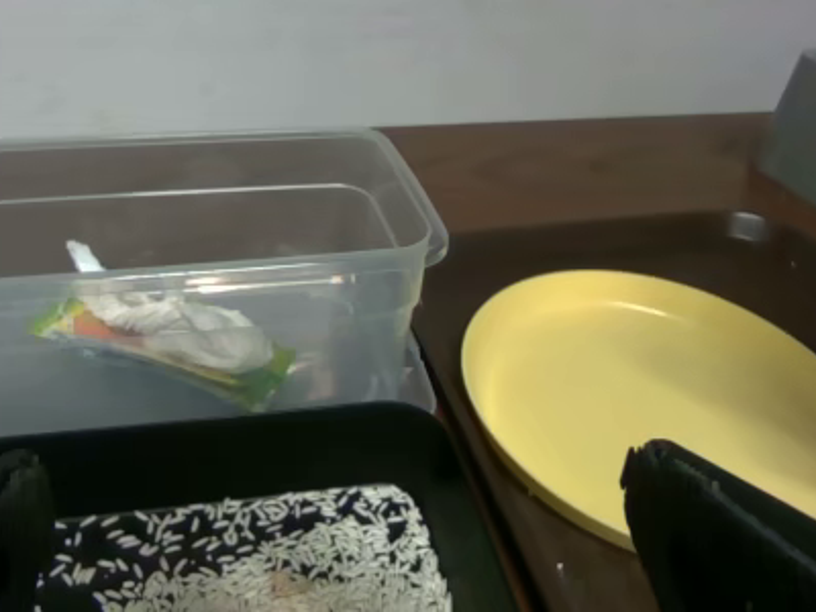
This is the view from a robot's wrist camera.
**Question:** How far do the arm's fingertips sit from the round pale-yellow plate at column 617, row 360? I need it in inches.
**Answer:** approximately 11.8 inches

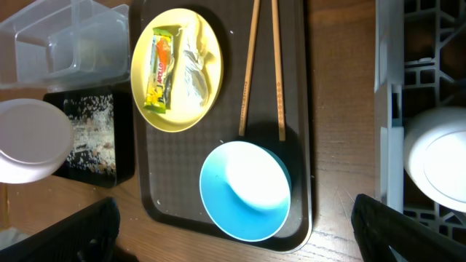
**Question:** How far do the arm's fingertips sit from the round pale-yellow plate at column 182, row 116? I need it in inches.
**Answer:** approximately 11.7 inches

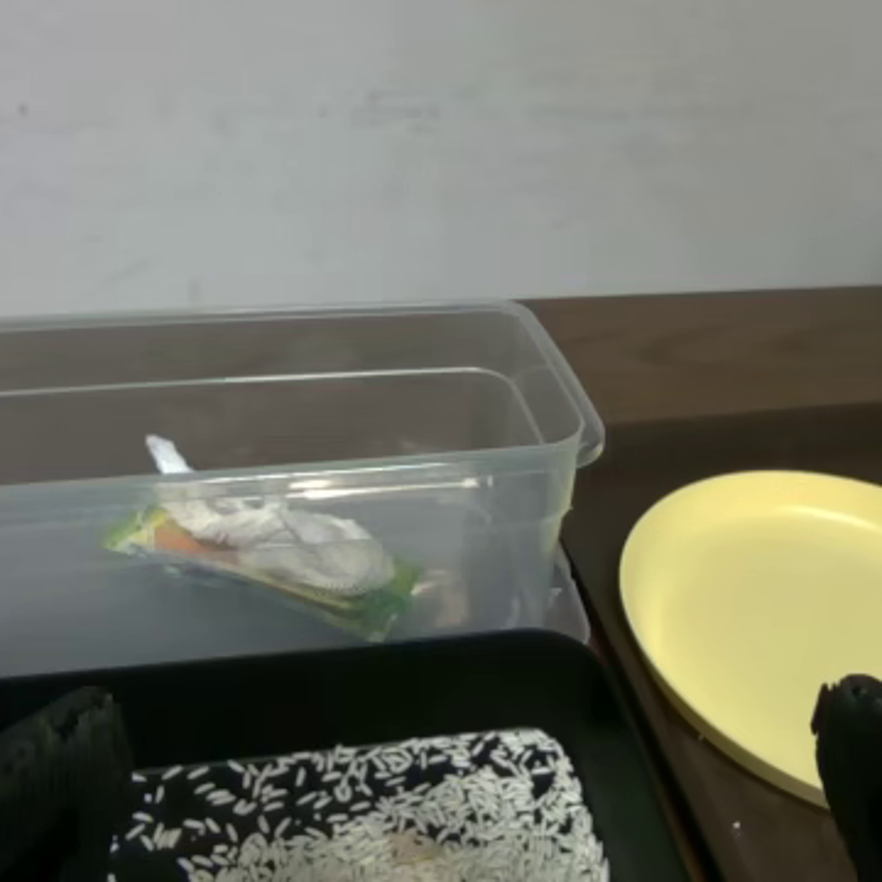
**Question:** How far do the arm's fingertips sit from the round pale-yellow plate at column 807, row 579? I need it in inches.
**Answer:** approximately 11.8 inches

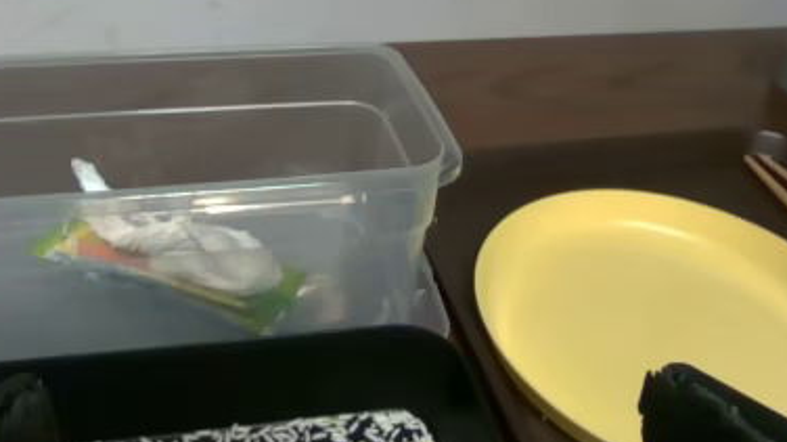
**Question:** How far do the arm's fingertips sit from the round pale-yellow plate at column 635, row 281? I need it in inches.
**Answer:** approximately 11.8 inches

